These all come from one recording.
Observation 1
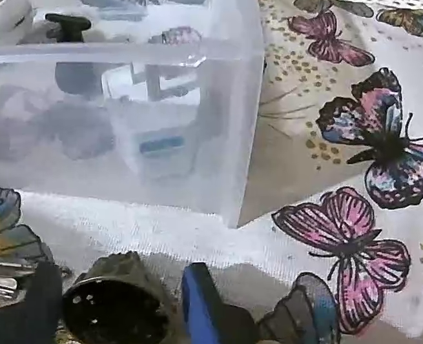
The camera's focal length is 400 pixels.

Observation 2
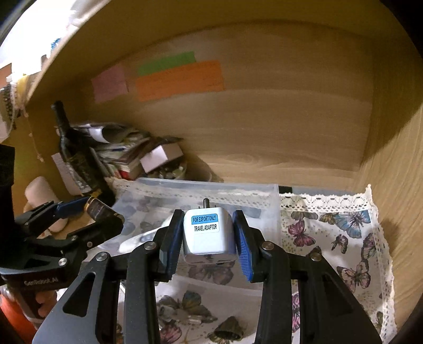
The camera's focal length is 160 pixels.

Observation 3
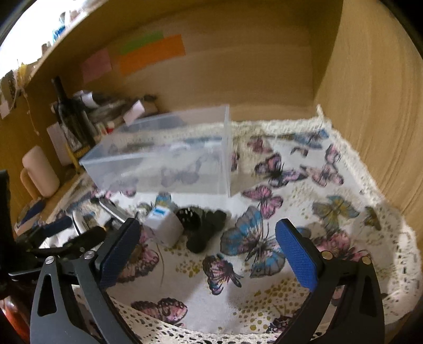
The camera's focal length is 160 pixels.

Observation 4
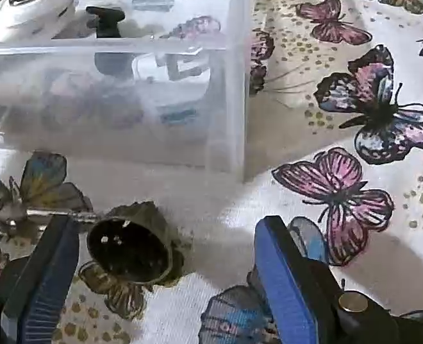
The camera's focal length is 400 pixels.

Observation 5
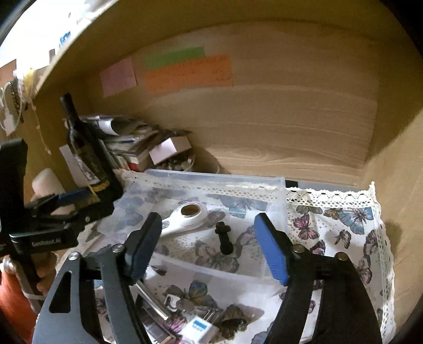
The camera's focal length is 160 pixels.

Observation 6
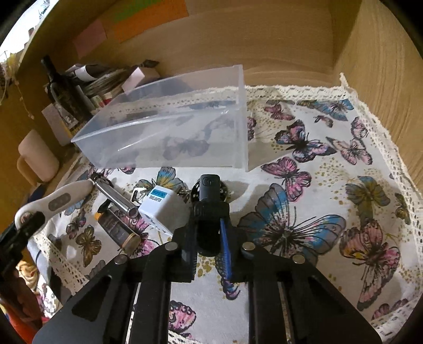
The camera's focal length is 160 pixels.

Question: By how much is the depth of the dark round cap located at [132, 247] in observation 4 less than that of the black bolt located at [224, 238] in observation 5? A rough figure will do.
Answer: 86 mm.

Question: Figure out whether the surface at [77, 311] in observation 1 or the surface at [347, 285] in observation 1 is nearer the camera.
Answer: The surface at [77, 311] in observation 1.

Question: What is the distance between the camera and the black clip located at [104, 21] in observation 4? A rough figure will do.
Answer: Approx. 225 mm.

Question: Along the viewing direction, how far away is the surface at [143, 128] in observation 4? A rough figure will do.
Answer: Approx. 162 mm.

